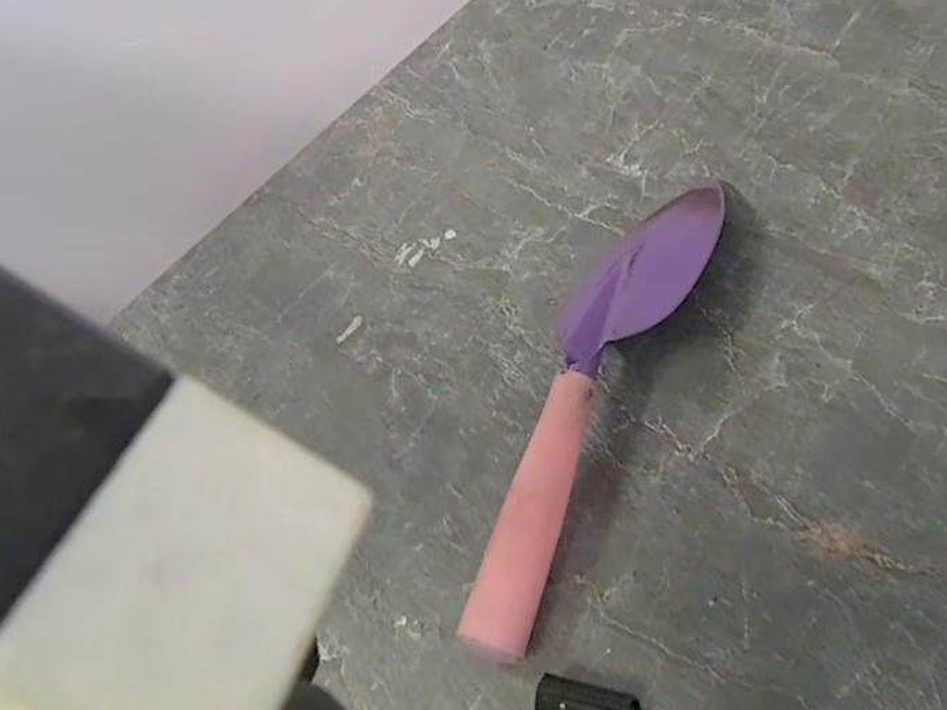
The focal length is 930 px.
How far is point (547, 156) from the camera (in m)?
0.464
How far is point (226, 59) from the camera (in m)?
0.565
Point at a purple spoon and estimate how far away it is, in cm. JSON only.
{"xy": [643, 283], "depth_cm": 36.3}
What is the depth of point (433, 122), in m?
0.524
